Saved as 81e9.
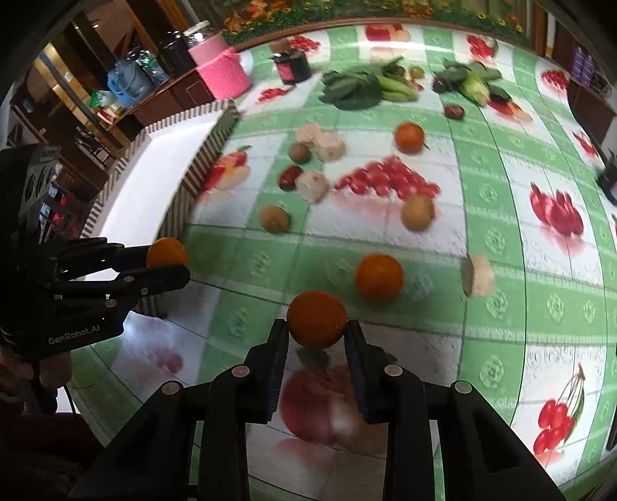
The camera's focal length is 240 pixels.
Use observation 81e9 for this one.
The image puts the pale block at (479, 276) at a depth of 126mm.
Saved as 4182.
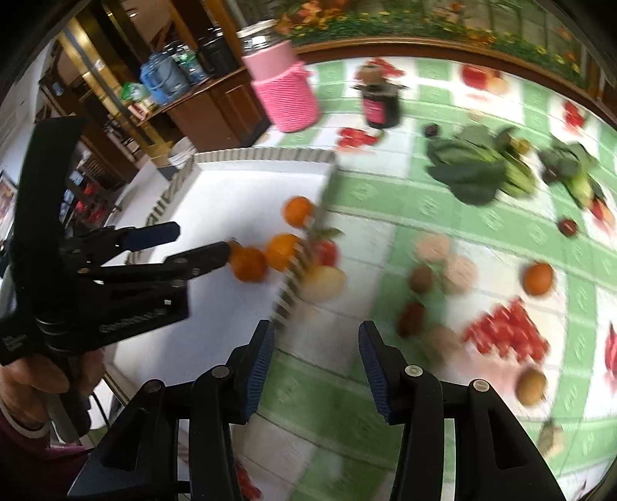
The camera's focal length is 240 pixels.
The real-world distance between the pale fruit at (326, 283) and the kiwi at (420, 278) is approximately 79mm.
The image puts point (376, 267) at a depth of 196mm.
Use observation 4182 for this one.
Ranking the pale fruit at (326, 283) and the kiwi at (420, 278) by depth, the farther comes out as the pale fruit.
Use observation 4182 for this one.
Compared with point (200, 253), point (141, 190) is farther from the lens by 2020mm.
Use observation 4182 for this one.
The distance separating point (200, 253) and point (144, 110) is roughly 1830mm.
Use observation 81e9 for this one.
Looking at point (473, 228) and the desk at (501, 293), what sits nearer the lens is the desk at (501, 293).
